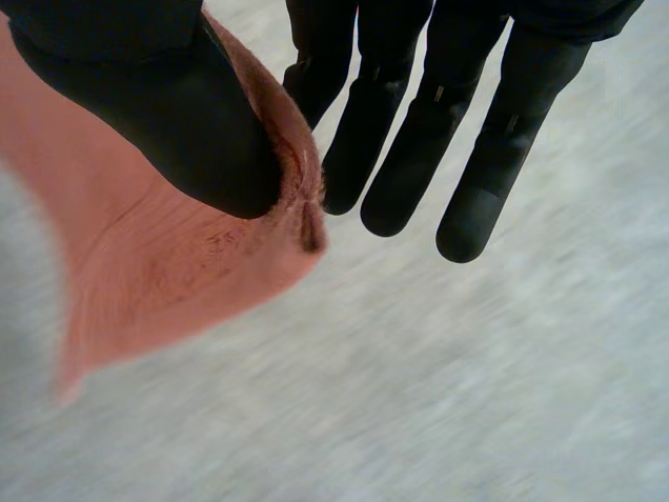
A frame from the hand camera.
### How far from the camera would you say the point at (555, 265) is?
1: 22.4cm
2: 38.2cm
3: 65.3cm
3

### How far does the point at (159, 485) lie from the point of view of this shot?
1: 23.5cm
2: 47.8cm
2

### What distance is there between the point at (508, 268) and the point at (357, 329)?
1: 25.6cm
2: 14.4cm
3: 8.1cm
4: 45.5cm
1

